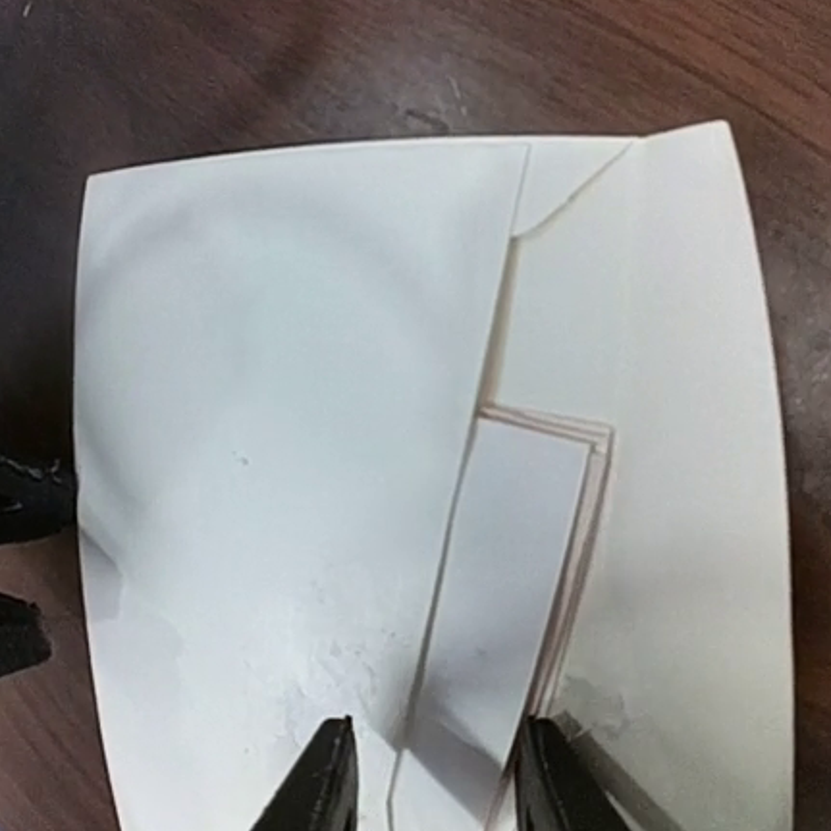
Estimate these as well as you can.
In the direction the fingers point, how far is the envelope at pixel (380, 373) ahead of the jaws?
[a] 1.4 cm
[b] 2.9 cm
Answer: [b]
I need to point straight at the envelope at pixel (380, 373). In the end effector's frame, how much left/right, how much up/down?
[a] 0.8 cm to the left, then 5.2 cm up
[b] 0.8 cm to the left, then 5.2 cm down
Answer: [a]
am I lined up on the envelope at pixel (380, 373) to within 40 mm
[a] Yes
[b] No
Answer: [b]
